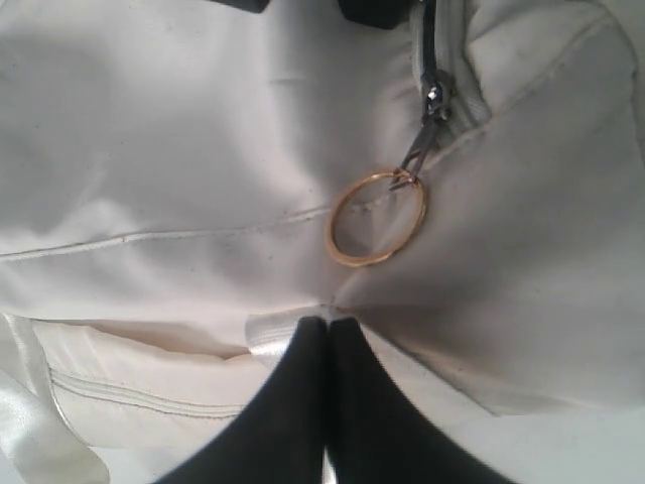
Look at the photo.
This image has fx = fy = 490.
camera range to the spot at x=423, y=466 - 6.2 centimetres
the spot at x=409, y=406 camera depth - 7.9 centimetres
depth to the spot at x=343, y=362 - 9.3 centimetres
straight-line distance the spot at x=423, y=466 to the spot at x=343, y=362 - 3.2 centimetres
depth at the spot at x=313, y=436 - 7.4 centimetres
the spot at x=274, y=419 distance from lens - 7.4 centimetres
